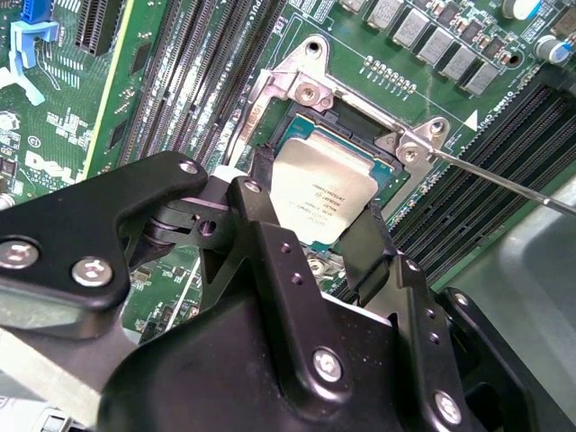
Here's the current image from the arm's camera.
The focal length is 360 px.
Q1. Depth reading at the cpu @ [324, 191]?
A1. 14.6 centimeters

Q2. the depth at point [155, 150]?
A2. 14.4 centimeters

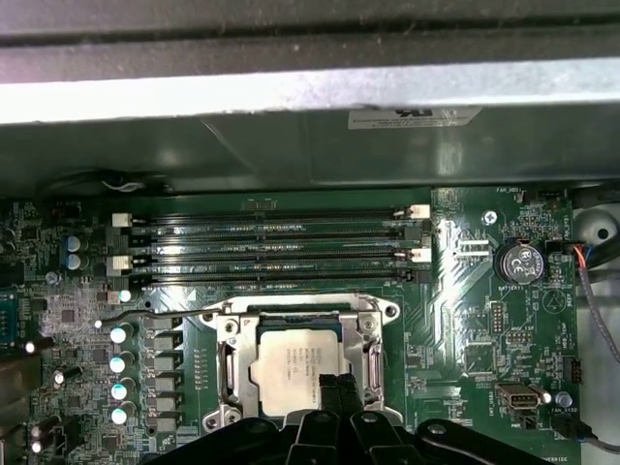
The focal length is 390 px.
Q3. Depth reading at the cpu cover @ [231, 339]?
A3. 19.3 centimeters

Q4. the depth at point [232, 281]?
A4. 19.8 centimeters

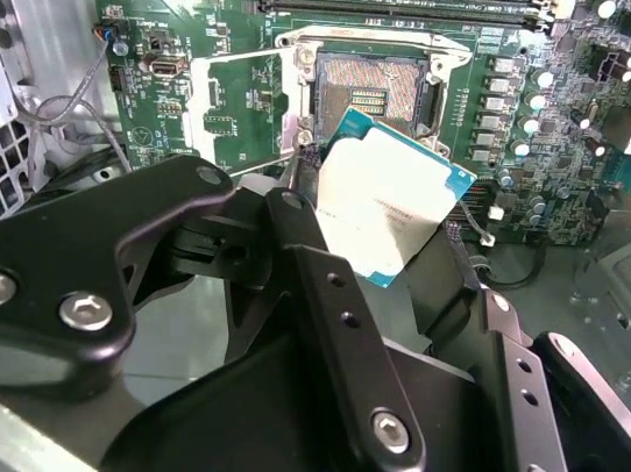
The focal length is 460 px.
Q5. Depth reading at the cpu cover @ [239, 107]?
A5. 26.5 centimeters

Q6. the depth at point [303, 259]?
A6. 9.2 centimeters

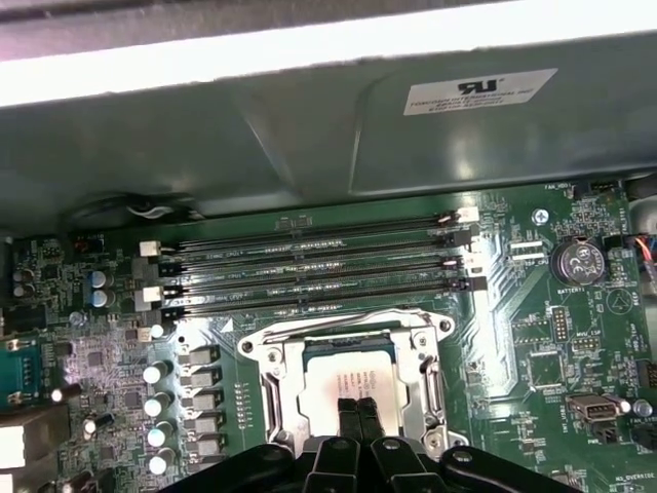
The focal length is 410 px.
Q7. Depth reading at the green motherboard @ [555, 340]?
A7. 19.2 centimeters

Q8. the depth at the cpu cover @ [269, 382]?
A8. 18.8 centimeters

